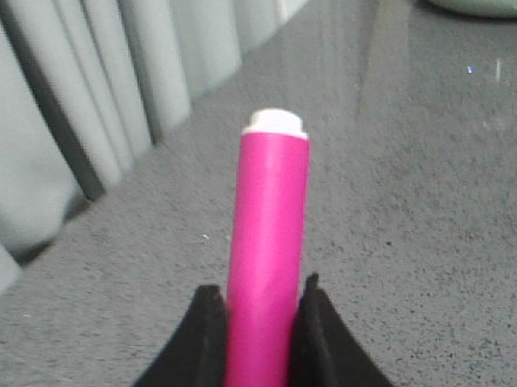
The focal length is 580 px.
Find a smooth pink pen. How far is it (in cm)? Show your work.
Location: (274, 160)
Edge pixels: (228, 288), (296, 293)
Apparent span = sqrt((296 - 228)**2 + (293 - 288)**2) = 68 px
True span ~ 1.4 cm
Depth = focal length * true span / apparent span = 580 * 1.4 / 68 = 11.9 cm
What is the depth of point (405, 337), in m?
0.361
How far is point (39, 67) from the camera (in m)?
0.469
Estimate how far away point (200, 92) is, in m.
0.687
